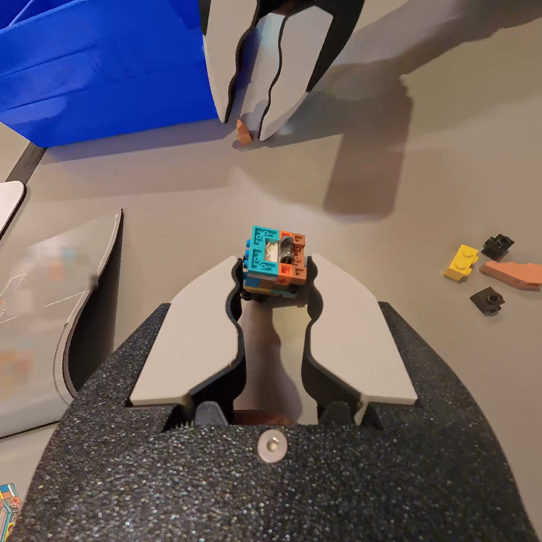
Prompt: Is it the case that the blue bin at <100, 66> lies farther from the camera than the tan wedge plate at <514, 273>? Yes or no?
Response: yes

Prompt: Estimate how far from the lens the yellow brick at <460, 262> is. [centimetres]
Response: I'd estimate 13 cm.

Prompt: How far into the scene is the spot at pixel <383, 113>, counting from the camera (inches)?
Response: The spot at pixel <383, 113> sits about 8 in away.

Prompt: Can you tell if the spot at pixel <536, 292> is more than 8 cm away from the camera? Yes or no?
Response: yes

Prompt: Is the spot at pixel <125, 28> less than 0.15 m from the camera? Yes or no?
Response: no

